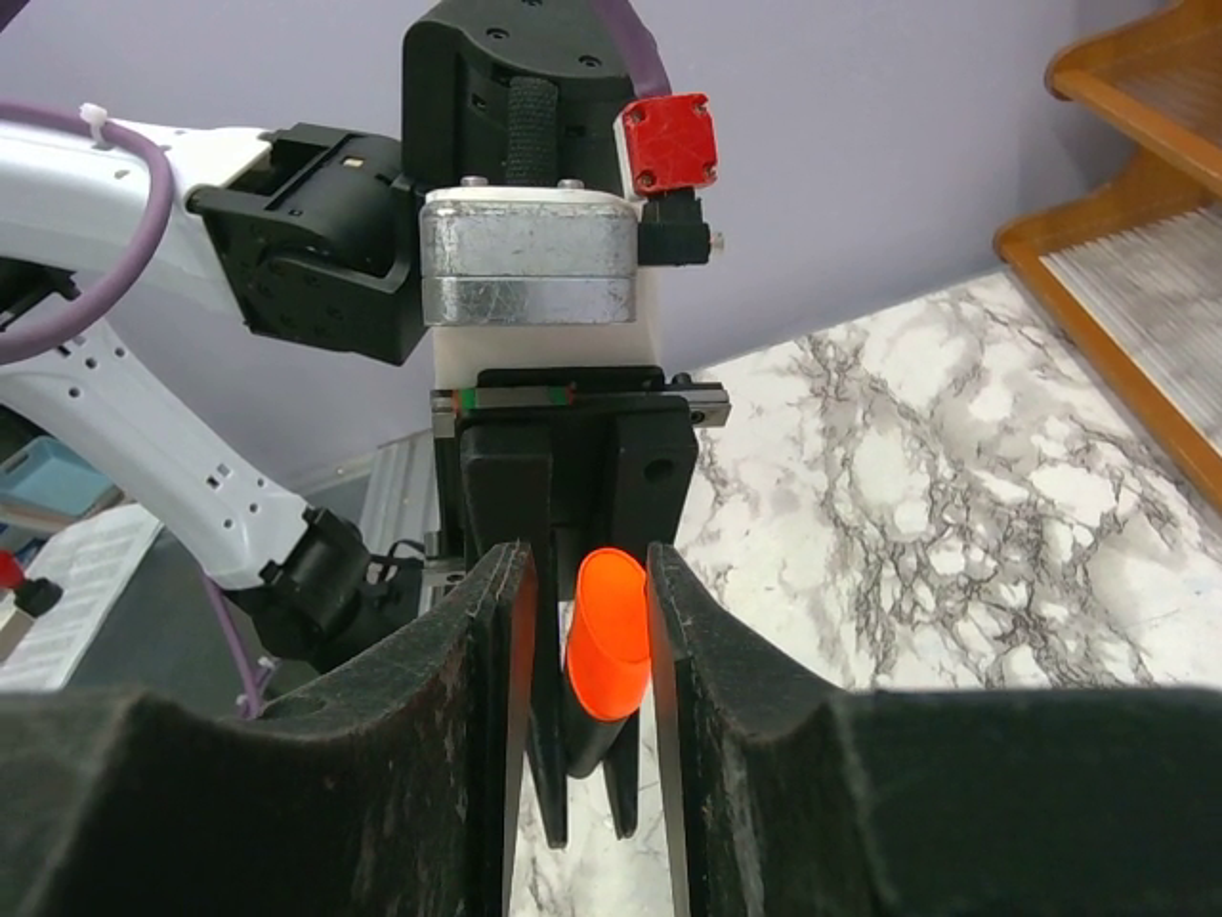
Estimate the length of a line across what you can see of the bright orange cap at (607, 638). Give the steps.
Actual size ≈ 3.9 cm
Opposite edges: (607, 549), (607, 721)
Size in pixels = 721 - 549 = 172 px
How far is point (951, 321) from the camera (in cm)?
65.1
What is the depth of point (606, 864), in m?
0.420
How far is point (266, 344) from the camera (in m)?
0.726
